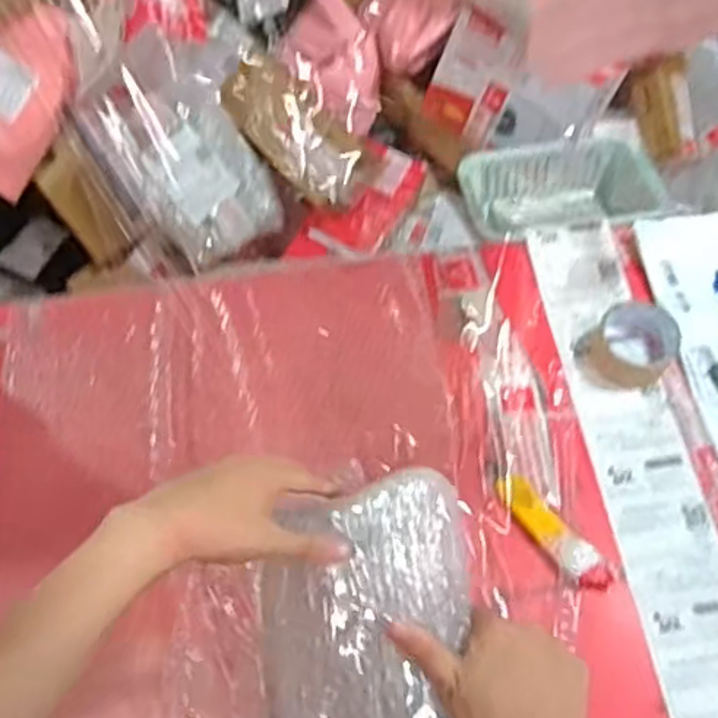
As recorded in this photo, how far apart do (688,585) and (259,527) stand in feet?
1.581

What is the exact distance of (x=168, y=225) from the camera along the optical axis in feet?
4.864

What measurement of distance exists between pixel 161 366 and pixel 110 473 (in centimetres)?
13.8

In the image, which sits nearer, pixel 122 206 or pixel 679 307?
pixel 679 307

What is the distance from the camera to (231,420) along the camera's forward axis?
0.941 metres

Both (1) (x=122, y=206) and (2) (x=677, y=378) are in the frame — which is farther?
(1) (x=122, y=206)

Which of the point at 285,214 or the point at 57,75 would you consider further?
the point at 57,75

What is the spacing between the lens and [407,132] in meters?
1.542

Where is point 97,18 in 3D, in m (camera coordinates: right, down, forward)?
(-0.445, -0.576, 1.461)

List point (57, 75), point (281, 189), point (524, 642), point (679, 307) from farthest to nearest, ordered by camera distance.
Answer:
1. point (57, 75)
2. point (281, 189)
3. point (679, 307)
4. point (524, 642)

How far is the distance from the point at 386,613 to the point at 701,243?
2.177 ft

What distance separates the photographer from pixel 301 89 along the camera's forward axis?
58.96 inches

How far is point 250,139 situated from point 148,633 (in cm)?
88.4

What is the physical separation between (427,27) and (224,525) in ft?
3.692

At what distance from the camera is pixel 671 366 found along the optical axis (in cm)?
95.7

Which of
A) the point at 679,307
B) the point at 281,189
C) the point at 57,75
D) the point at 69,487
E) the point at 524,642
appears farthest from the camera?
the point at 57,75

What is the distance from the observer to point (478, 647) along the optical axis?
23.71 inches

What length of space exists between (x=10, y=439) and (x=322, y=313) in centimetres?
37.6

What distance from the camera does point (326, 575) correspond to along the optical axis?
0.629 meters

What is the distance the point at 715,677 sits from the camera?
0.793 metres

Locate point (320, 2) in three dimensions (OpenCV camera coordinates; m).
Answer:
(-0.068, -0.626, 1.526)

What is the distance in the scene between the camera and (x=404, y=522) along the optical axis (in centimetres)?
62.7

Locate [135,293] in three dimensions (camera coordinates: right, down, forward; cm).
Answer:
(-27.0, -7.9, 102.2)
